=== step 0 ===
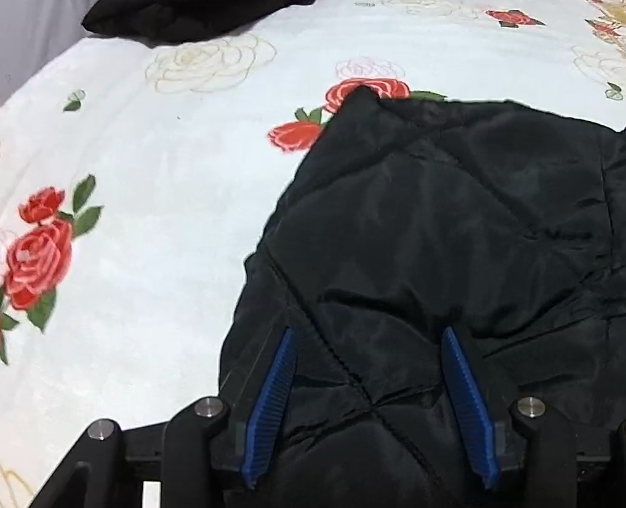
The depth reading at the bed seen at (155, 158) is 32.3 cm.
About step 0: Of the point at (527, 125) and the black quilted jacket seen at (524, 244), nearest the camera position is the black quilted jacket seen at (524, 244).
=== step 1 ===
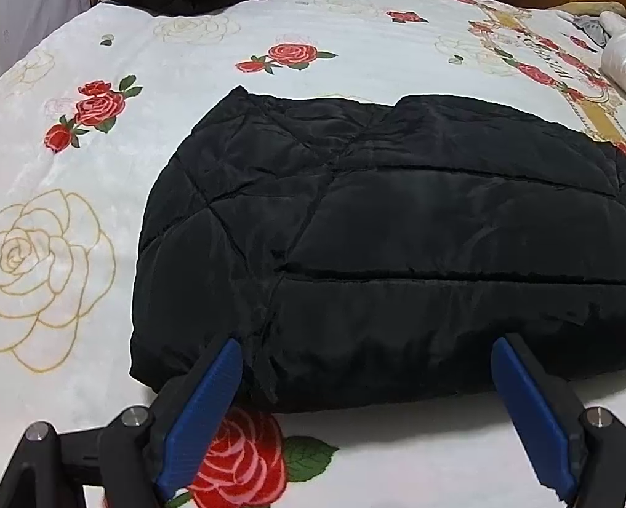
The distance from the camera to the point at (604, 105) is 62.7 cm.
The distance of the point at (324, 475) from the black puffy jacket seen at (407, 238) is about 17.0 cm.
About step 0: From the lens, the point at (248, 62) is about 43.2 cm away.
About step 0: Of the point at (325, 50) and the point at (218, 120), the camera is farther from the point at (325, 50).
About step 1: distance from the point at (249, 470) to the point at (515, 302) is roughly 20.6 cm
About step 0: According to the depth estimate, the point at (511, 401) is 7.2 cm from the camera.
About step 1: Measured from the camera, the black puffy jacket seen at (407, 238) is 21.2 cm away.
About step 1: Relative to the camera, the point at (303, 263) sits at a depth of 21.7 cm.
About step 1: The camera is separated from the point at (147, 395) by 24.8 cm.
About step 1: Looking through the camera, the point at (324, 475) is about 22.9 cm away.
